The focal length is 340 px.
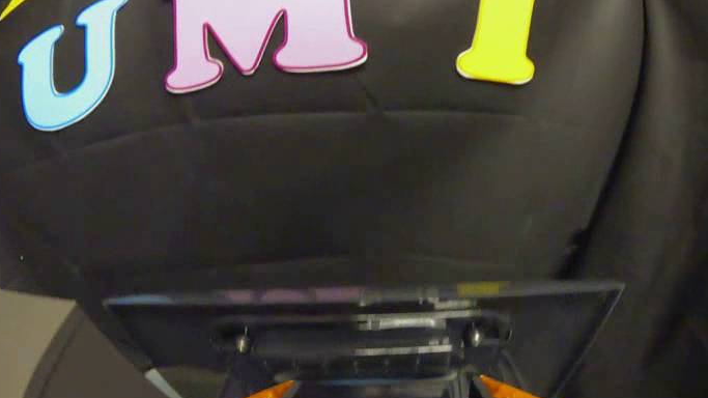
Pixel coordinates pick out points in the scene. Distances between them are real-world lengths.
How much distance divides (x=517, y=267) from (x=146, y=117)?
2.832ft

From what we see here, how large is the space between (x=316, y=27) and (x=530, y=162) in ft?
1.553

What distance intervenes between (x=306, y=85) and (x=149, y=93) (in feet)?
0.969

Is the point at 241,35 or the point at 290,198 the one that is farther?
the point at 290,198

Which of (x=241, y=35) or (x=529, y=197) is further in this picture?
(x=529, y=197)

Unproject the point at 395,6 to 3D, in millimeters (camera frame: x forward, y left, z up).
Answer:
(468, -55, 366)

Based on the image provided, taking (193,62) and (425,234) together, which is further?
(425,234)

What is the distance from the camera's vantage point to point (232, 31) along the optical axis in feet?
1.574

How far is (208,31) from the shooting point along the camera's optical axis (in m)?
0.476

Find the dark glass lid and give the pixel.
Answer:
(368, 333)

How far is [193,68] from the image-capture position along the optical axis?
50.6cm

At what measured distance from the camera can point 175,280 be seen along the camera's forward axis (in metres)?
0.696

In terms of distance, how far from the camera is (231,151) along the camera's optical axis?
578mm

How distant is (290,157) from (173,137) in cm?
23.0

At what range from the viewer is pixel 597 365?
0.555 meters

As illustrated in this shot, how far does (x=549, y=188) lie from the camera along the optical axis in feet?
2.012

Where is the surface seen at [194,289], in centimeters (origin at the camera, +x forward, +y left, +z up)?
(70.7, 37.9, -22.5)

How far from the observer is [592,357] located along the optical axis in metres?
0.573
